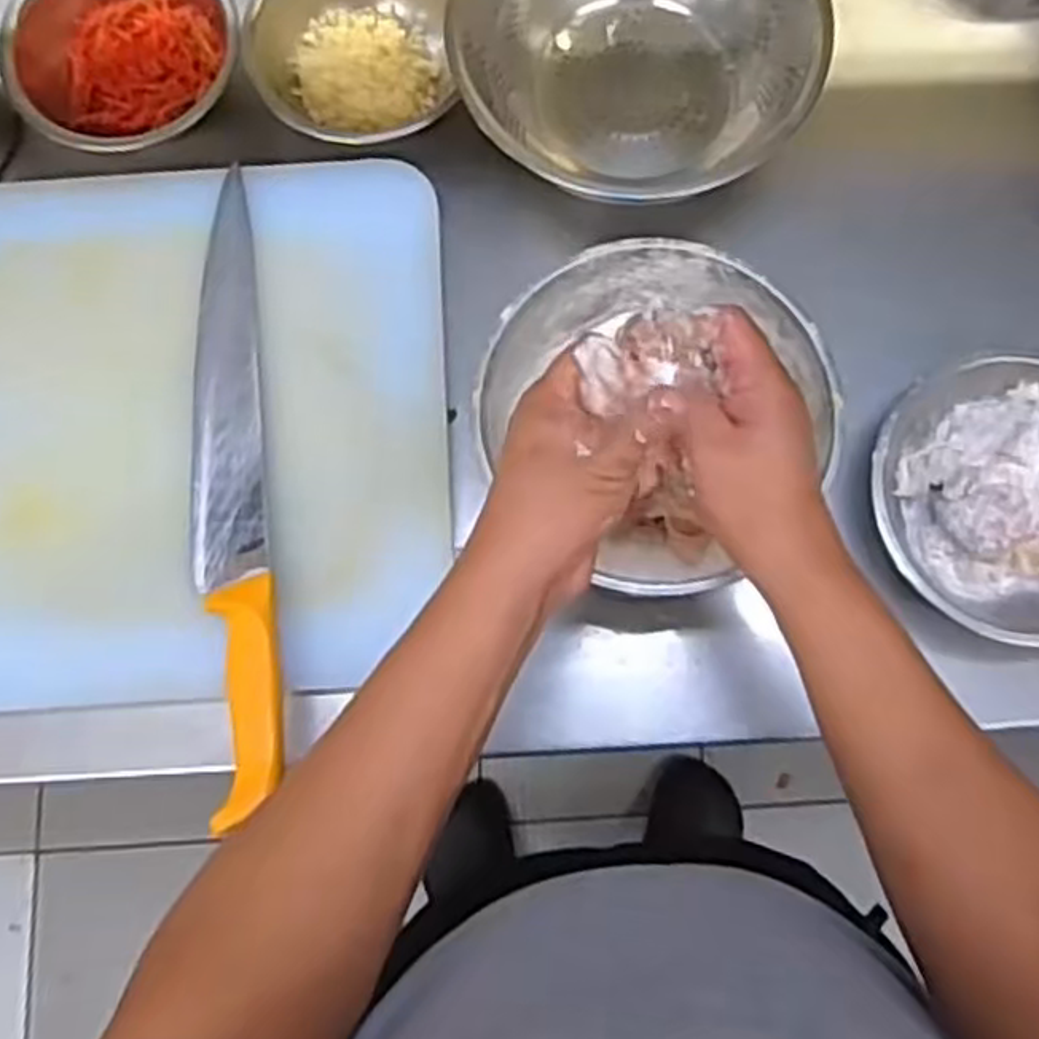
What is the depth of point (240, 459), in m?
0.634
